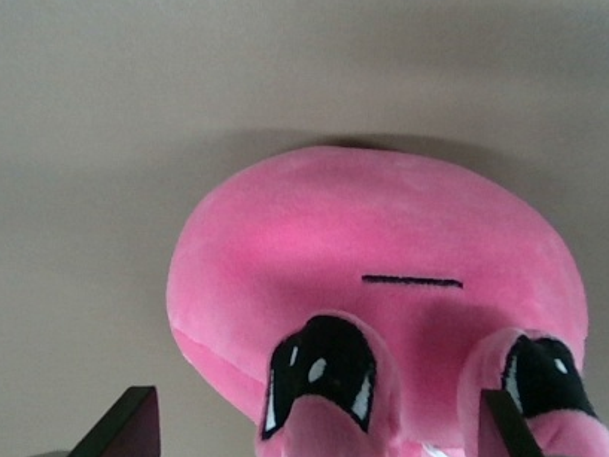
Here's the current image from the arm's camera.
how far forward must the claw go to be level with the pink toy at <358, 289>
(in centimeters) 3.9 centimeters
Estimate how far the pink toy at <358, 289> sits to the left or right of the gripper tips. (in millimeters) 11 millimeters right
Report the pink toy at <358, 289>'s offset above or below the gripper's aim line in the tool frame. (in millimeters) 30 millimeters up
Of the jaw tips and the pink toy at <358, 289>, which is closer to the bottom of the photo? the jaw tips
